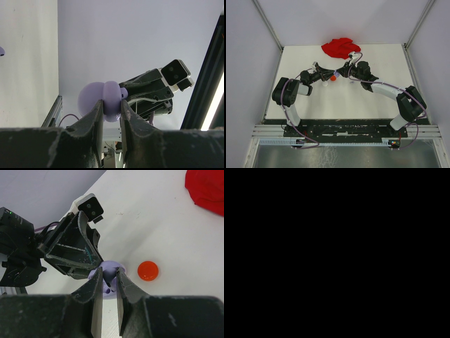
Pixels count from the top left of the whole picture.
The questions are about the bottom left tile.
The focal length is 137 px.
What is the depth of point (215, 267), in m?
0.279
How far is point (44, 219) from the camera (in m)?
0.624
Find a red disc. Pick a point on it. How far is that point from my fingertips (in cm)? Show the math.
Where the fingertips would meet: pixel (110, 269), depth ≈ 14.9 cm
Red disc: pixel (147, 271), depth ≈ 31.7 cm
Ahead = object depth - fingertip depth = 31.7 - 14.9 = 16.8 cm
Right of the fingertips ≈ 8.5 cm
Down from the fingertips ≈ 2.2 cm
Total distance = sqrt(ahead^2 + right^2 + down^2) = sqrt(16.8^2 + 8.5^2 + 2.2^2) = 19.0 cm
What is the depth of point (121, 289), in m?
0.088
